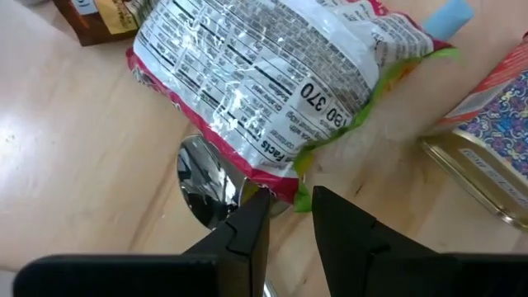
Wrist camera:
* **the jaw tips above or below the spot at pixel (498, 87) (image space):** below
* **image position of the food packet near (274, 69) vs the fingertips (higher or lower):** higher
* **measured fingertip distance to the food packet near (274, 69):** 5.1 centimetres
